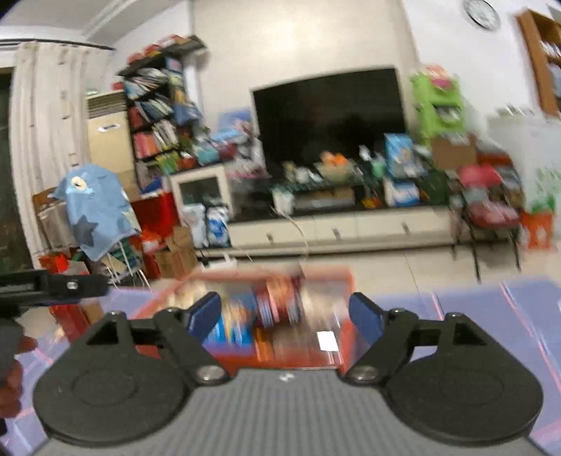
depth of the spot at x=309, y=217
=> 1501 mm
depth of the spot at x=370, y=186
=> 1522 mm
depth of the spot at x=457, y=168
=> 1298 mm
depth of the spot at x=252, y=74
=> 1865 mm
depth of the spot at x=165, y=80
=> 1732 mm
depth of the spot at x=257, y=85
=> 1890 mm
